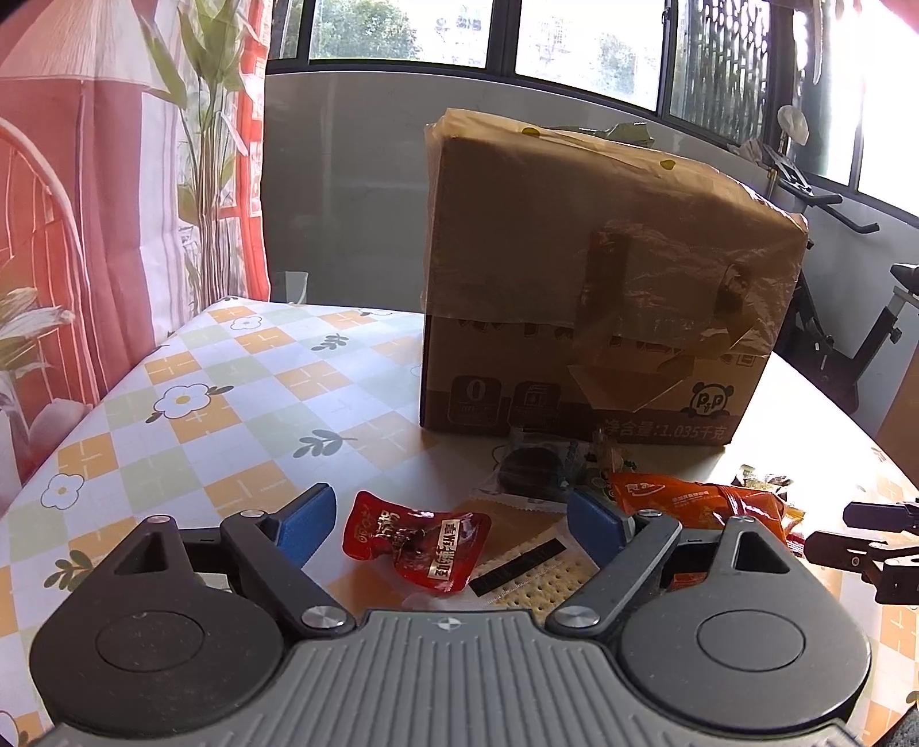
How wide do my fingers need to spread to hold the dark round snack?
1) 0.16m
2) 0.08m
3) 0.04m
4) 0.32m
3) 0.04m
Measure the straight-line distance from the large taped cardboard box seen at (610, 286) to the dark round snack seen at (531, 470).
1) 0.13m
2) 0.09m
1) 0.13m
How far back from the lens is the large taped cardboard box?
1) 0.57m
2) 1.25m
3) 2.73m
4) 0.26m
4) 0.26m
